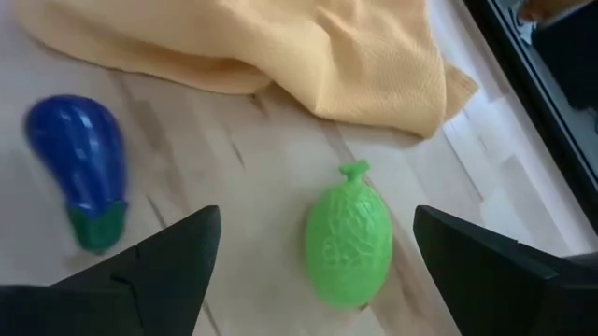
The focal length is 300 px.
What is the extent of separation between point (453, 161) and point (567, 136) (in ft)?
0.439

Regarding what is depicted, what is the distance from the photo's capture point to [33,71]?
157 mm

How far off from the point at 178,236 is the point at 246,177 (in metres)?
0.107

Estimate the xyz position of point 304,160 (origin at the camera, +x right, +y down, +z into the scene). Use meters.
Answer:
(0.005, -0.005, 0.204)

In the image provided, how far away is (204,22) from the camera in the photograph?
0.148m

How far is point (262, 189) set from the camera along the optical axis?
0.188m

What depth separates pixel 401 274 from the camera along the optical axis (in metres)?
0.213

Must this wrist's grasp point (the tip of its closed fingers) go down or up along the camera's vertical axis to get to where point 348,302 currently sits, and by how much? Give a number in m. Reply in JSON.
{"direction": "down", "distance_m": 0.052}

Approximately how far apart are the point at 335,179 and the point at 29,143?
6.52 inches

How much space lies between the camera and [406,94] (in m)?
0.221

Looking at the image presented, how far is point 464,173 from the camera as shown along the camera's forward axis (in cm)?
26.7

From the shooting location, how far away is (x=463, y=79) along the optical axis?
0.250 m

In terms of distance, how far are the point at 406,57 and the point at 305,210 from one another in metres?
0.138

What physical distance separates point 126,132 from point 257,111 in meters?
0.077

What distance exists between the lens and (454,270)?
8.6cm

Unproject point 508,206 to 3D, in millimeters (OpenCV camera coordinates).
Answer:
(194, 36, 276)

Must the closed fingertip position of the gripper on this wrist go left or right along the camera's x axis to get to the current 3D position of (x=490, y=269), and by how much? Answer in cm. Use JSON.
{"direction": "right", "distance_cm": 3.6}

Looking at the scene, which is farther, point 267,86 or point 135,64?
point 267,86

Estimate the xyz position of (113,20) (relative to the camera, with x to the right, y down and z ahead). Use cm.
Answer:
(-9.1, -7.3, 15.0)

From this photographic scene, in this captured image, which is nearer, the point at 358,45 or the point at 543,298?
the point at 543,298

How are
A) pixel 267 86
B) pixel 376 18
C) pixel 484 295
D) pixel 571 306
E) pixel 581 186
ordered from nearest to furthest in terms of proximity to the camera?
pixel 571 306
pixel 484 295
pixel 267 86
pixel 376 18
pixel 581 186

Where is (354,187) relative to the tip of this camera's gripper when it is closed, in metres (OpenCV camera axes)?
(0.022, -0.007, 0.063)

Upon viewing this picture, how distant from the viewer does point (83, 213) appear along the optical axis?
131mm

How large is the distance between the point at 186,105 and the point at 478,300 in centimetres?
17.0

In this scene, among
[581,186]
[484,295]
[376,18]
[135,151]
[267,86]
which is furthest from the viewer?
[581,186]

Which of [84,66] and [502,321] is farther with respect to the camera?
[84,66]

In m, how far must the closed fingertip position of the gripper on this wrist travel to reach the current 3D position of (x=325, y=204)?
0.058
